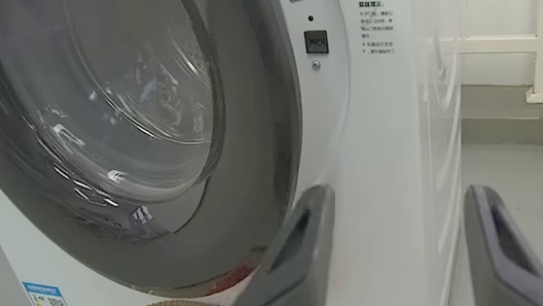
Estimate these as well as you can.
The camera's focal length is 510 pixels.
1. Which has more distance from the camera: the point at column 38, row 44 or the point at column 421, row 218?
the point at column 38, row 44
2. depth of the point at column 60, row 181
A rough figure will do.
629 mm
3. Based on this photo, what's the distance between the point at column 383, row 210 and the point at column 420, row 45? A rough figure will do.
169 mm
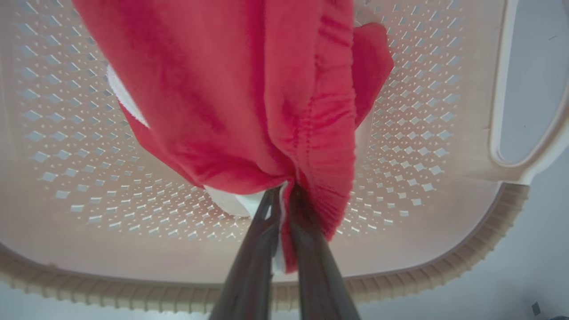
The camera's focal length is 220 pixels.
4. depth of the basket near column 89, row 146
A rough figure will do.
167 mm
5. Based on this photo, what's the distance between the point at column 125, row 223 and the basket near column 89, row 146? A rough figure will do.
72 mm
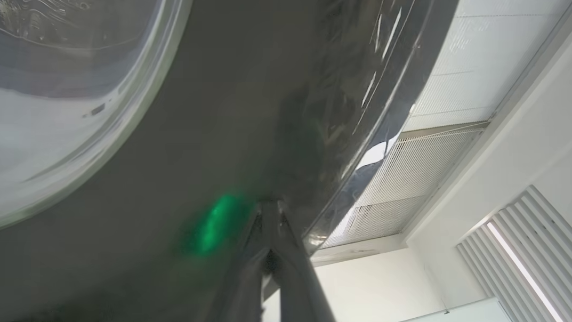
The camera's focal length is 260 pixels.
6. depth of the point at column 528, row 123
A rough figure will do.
1640 mm
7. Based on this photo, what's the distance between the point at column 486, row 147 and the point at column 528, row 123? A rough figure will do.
290 mm
